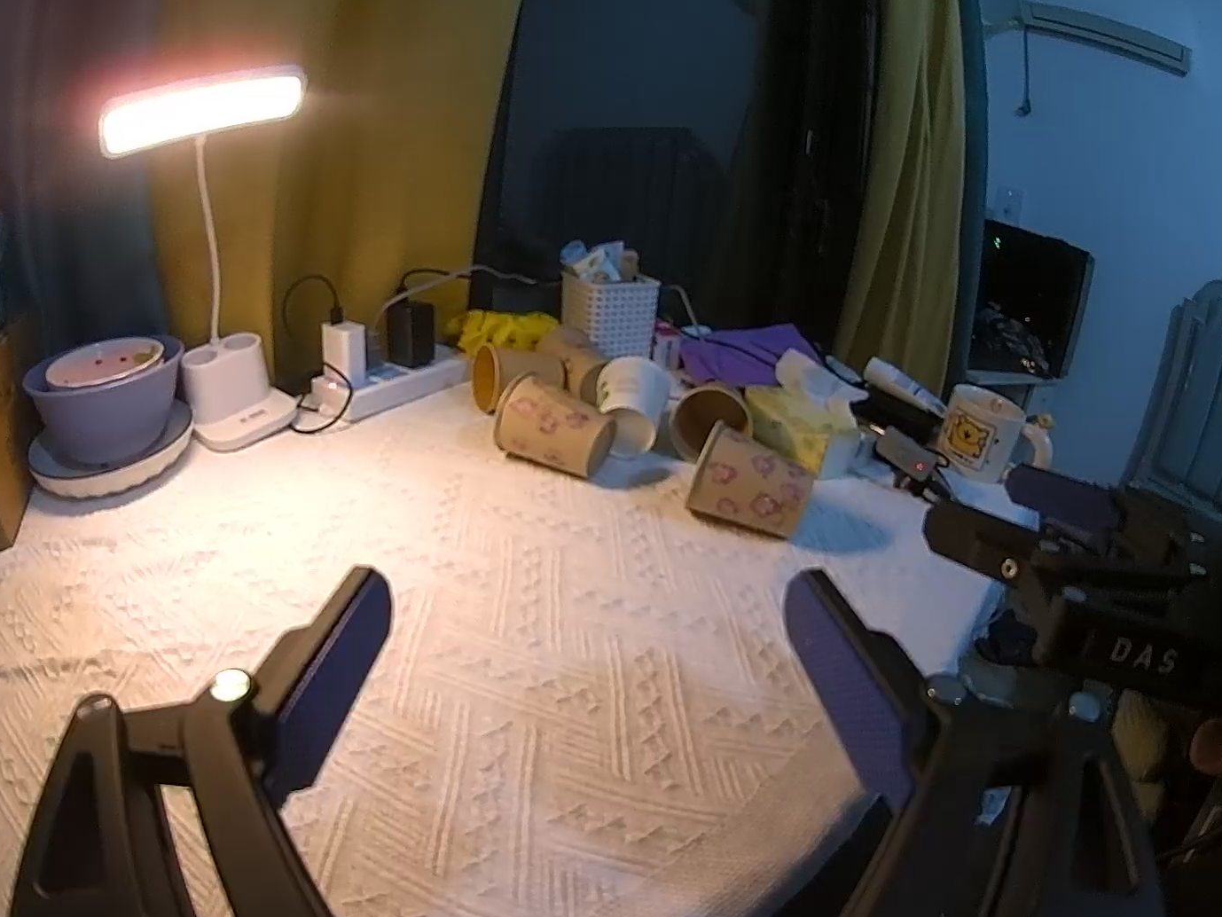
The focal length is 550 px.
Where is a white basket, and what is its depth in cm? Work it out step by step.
Pixel: (614, 315)
Edges: (562, 313), (655, 318)
Span in the image = sqrt((655 - 562)^2 + (318 - 313)^2) = 93 px
Physical span: about 12.0 cm
Distance from the camera = focal length * physical span / span in the image = 550 * 12.0 / 93 = 71.0 cm
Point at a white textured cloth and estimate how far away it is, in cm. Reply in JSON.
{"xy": [584, 767], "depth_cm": 21.1}
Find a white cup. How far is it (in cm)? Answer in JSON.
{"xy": [633, 387], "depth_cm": 48.7}
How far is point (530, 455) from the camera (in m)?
0.449
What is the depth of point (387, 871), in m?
0.149
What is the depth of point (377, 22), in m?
0.396
